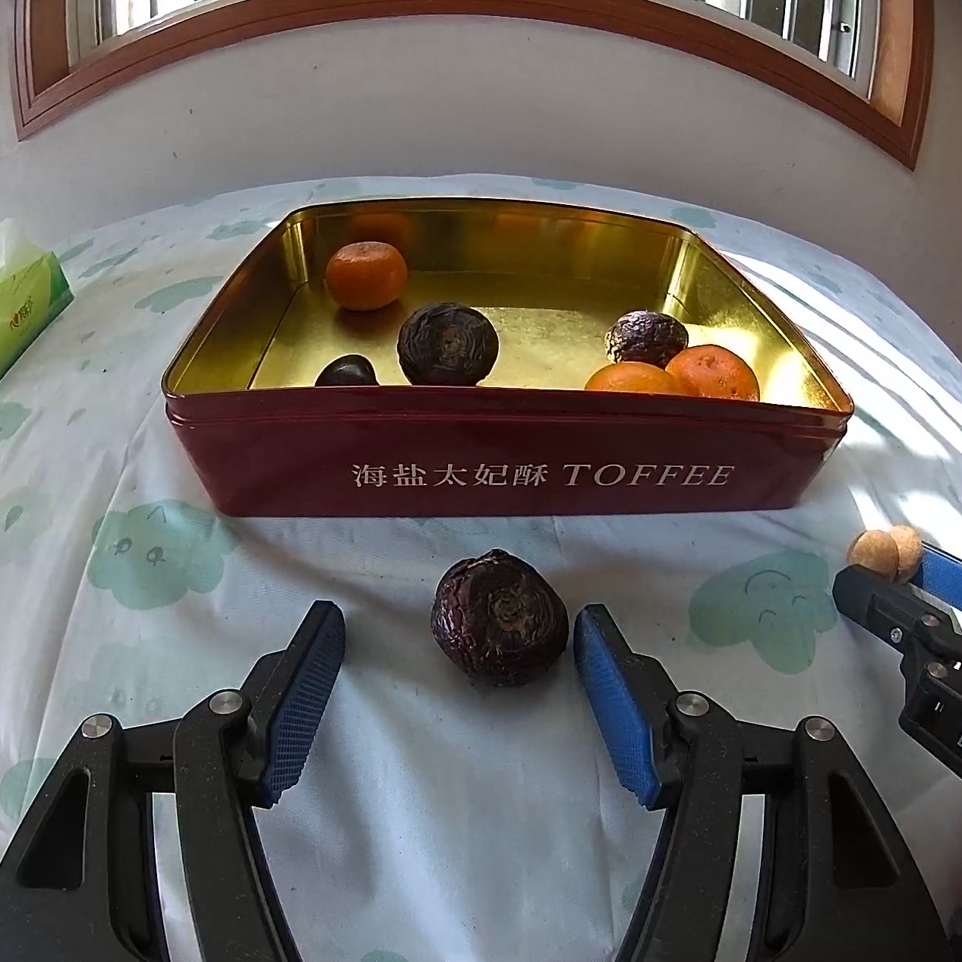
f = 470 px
Prompt: What distance separates the dark wrinkled fruit located at 499,620 from the camera (inches)?
Response: The dark wrinkled fruit located at 499,620 has a depth from the camera of 4.1 inches.

Prompt: Before I do anything, I need to know how wide the dark wrinkled fruit located at 499,620 is. Measure in inches.
Response: The dark wrinkled fruit located at 499,620 is approximately 1.3 inches in width.

